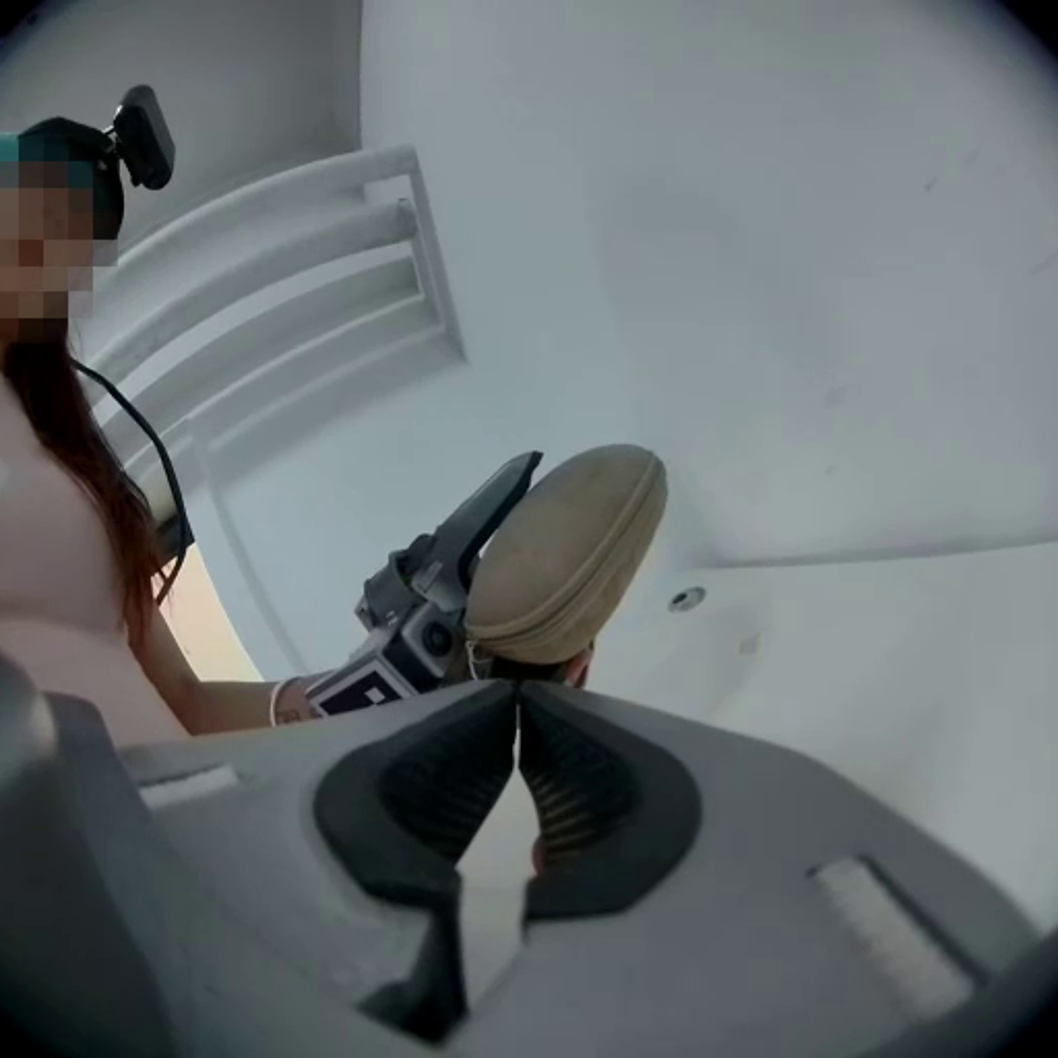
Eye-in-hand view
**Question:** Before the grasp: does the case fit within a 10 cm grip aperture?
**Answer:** yes

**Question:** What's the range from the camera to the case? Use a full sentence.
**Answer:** The estimated depth of the case from the camera is 13.1 cm.

